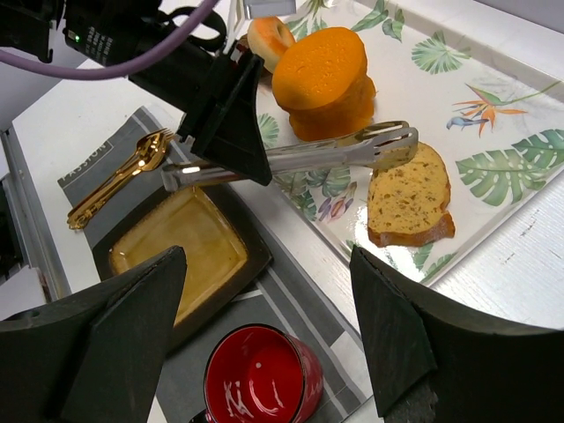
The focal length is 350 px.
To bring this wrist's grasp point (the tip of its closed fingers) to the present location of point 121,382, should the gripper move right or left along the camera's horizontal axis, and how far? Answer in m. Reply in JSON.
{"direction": "left", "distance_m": 0.034}

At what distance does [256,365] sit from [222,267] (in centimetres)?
12.1

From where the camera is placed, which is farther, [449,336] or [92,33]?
[92,33]

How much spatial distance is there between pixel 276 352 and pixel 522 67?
0.43 meters

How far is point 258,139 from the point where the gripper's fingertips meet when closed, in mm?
176

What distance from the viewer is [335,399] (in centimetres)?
31.8

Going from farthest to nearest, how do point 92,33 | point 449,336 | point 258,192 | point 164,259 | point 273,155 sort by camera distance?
point 258,192 → point 273,155 → point 92,33 → point 164,259 → point 449,336

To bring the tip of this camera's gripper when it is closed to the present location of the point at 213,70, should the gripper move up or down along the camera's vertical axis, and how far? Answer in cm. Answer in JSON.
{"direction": "up", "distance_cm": 12.9}

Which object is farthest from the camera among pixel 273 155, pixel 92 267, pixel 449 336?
pixel 92 267

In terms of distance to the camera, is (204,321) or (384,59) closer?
(204,321)

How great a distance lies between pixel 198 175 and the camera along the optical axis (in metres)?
0.33

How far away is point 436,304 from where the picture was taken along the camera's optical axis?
3.41 inches

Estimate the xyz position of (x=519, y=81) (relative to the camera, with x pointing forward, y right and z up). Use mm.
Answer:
(399, 278, 158)

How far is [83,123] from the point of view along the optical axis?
0.65 metres

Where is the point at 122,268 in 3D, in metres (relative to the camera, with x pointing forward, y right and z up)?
(0.458, -0.213, -0.069)

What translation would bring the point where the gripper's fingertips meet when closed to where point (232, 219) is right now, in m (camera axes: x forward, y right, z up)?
(0.277, -0.055, 0.013)

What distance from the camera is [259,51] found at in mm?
468

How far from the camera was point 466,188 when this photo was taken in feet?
1.21

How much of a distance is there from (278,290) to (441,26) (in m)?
0.41

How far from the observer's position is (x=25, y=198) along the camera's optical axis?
2.000 ft

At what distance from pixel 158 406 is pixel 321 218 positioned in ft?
0.91

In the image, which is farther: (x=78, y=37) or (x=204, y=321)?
(x=204, y=321)

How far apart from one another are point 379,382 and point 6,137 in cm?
88.9

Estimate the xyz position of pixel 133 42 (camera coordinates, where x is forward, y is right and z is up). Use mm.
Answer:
(257, -112, 131)

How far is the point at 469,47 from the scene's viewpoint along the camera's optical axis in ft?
1.43

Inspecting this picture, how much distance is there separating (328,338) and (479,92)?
33.8 centimetres

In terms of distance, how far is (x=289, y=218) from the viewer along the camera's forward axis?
42.5 cm
